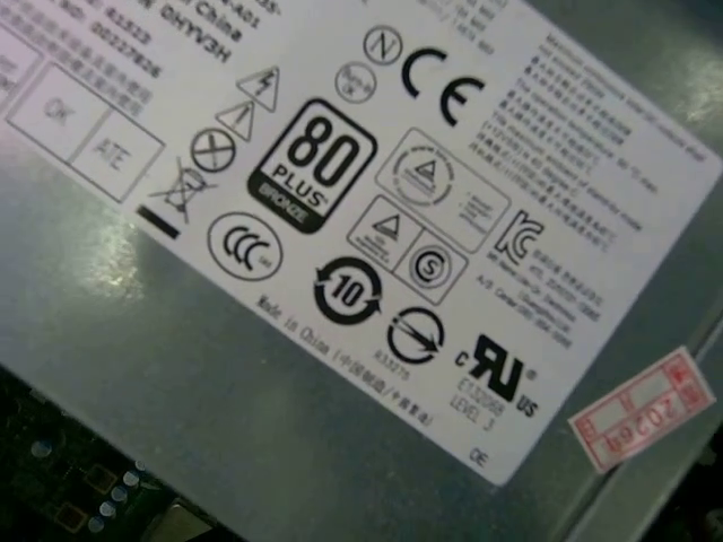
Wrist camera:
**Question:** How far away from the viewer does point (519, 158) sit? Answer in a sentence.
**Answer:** Looking through the camera, point (519, 158) is about 4.6 centimetres away.

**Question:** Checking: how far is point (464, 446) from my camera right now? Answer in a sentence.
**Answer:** As far as I can tell, point (464, 446) is 4.5 centimetres from the camera.

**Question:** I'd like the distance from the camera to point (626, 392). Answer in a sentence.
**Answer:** Point (626, 392) appears at a camera distance of 4.6 centimetres.

